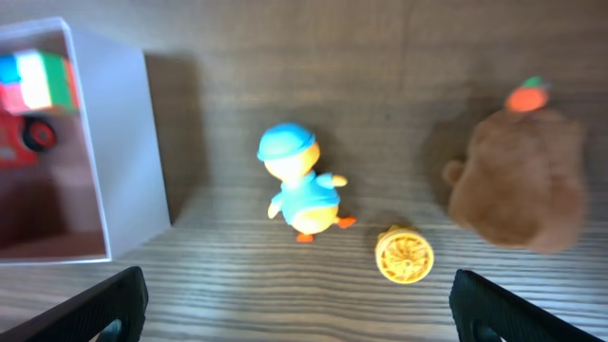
> would the brown plush toy seen at (518,203) be more than 80 mm across
Reply YES or NO.
YES
> what is distance of the brown plush toy seen at (518,203) to the camera
Use millimeters. Tell me briefly.
That's 210 mm.
